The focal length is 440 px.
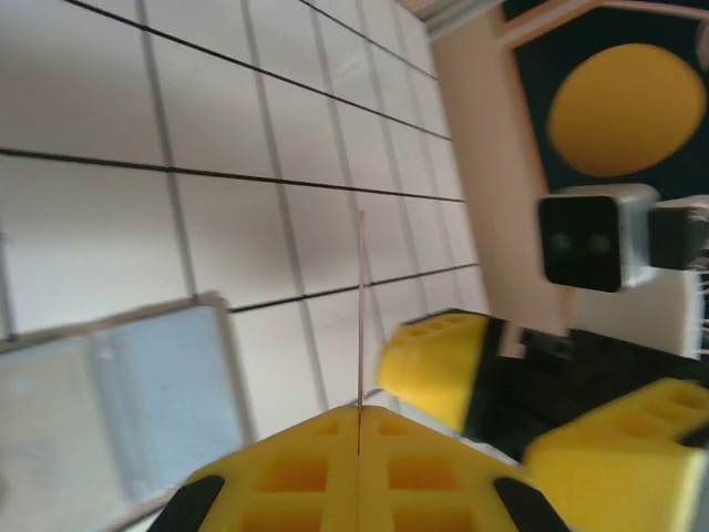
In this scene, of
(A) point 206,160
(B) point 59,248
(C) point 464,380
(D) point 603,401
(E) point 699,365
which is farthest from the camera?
(A) point 206,160

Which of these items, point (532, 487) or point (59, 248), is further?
point (59, 248)

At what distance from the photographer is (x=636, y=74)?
589mm

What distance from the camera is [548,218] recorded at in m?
0.19

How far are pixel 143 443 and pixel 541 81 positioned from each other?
2.273 ft

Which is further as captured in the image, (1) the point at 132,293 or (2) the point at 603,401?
(1) the point at 132,293

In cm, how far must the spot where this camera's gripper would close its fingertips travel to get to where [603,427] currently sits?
7.0

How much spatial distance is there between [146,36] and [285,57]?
142 millimetres

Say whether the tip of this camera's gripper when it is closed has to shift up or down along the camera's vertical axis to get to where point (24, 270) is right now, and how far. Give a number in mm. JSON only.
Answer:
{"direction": "up", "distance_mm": 33}

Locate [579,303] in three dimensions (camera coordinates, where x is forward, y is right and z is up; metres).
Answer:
(0.202, 0.105, -0.016)

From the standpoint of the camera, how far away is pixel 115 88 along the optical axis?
0.883 ft

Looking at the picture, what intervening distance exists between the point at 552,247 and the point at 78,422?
23.8 cm

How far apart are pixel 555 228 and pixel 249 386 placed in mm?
220

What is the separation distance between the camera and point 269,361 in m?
0.32

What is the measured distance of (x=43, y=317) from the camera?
0.709 ft

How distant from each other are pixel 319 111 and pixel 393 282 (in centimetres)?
19.2

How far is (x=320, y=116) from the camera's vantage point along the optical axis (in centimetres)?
43.2

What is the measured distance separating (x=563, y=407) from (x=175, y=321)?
0.21m

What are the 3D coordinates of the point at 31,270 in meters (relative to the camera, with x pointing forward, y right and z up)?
(0.216, -0.160, -0.001)

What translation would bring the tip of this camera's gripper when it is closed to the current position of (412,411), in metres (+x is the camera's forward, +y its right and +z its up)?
(0.364, 0.062, -0.115)

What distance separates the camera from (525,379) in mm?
209

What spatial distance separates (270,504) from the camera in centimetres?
5.8

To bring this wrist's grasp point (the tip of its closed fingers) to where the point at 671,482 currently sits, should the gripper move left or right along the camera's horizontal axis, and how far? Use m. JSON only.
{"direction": "right", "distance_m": 0.074}

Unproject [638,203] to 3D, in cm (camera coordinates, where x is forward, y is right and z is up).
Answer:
(16.3, 10.8, 2.4)

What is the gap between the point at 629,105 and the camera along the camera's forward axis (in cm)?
59.4

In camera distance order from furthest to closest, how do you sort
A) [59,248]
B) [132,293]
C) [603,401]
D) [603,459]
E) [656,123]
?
1. [656,123]
2. [132,293]
3. [59,248]
4. [603,401]
5. [603,459]

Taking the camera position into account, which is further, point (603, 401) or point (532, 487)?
point (603, 401)
